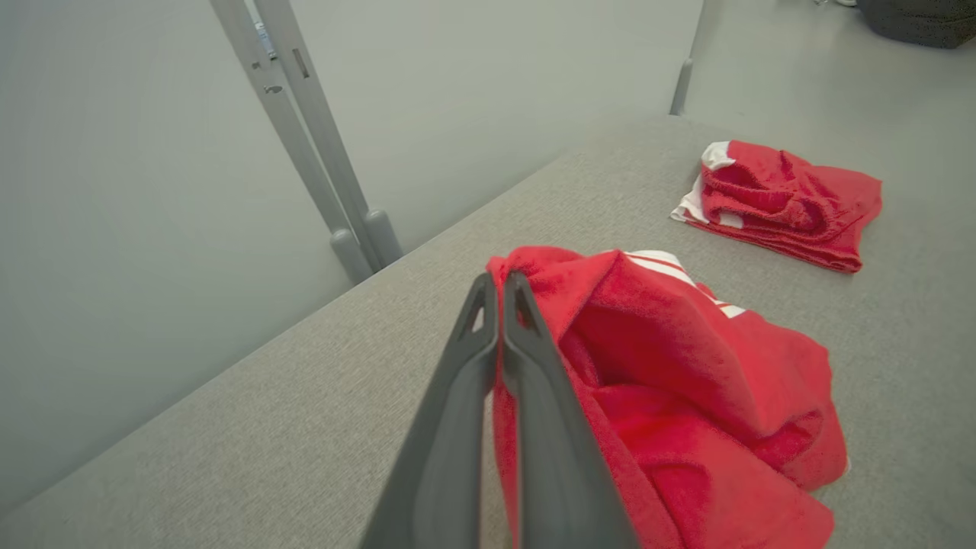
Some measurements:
1. Looking at the garment at x=794, y=207, how wide is it?
0.153 m.
